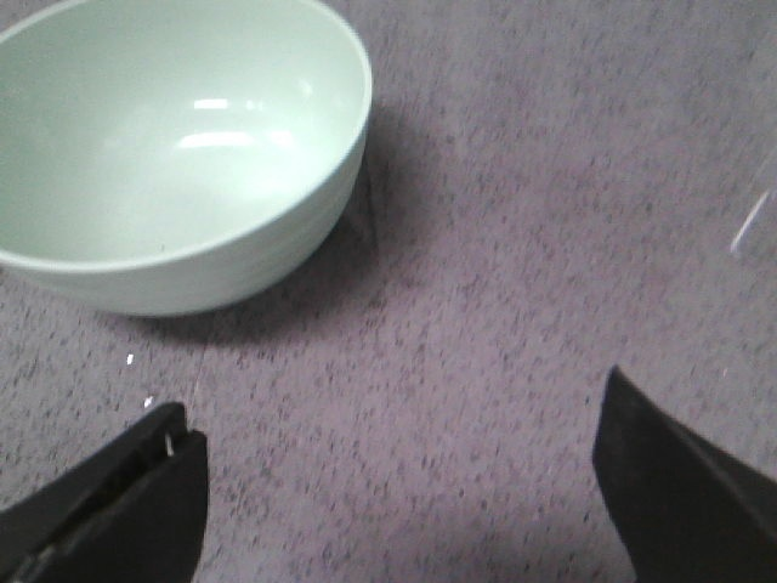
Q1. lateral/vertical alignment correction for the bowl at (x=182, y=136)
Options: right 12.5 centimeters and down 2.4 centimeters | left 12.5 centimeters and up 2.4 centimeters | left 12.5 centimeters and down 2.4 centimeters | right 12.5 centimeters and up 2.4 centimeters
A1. left 12.5 centimeters and up 2.4 centimeters

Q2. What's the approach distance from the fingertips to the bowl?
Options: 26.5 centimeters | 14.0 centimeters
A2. 26.5 centimeters

